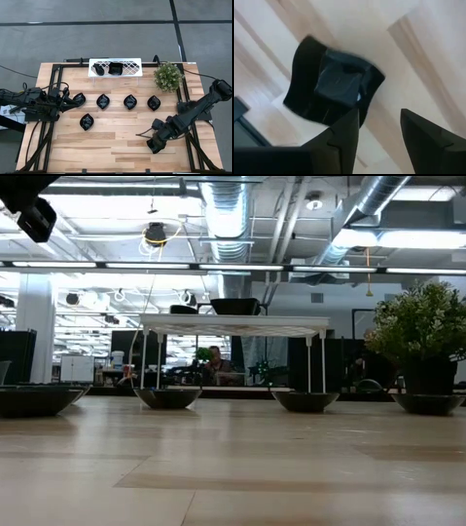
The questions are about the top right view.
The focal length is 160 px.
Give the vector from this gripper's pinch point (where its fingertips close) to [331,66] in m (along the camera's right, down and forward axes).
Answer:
(-0.040, -0.040, 0.060)

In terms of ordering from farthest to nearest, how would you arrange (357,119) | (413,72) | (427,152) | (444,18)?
(413,72), (444,18), (357,119), (427,152)

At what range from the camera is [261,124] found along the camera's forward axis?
265 mm

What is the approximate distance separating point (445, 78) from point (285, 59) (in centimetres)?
19.9

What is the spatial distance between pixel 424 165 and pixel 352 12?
15.9cm

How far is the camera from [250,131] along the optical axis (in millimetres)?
269

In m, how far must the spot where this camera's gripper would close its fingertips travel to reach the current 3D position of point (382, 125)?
0.109

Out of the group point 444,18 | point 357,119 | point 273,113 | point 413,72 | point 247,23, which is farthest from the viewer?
point 273,113

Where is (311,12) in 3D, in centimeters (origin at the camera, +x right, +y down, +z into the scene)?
(-4.4, -8.6, 18.3)

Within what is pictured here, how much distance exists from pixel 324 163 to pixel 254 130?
276 millimetres

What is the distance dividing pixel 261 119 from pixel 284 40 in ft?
0.450

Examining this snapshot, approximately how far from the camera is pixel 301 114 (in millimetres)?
194

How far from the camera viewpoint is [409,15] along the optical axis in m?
0.155

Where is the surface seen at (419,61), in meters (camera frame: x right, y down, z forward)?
(0.078, -0.028, 0.167)

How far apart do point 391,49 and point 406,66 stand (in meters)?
0.026

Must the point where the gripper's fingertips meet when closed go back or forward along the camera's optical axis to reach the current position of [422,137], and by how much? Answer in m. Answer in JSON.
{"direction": "back", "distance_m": 0.038}

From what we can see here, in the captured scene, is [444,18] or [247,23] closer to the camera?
[444,18]

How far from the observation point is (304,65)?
174 millimetres

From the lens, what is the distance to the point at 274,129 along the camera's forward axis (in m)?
0.263

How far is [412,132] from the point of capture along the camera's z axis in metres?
0.081

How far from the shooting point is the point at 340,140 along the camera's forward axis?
0.063 m

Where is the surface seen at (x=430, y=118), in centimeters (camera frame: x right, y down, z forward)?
(10.2, 4.0, 18.6)

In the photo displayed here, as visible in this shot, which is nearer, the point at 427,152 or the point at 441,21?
the point at 427,152

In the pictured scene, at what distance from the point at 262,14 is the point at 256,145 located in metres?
0.205

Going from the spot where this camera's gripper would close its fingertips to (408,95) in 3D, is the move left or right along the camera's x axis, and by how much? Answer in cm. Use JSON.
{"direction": "right", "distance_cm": 5.0}

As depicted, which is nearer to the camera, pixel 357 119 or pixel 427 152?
pixel 427 152

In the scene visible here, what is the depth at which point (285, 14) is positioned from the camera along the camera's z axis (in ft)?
0.630
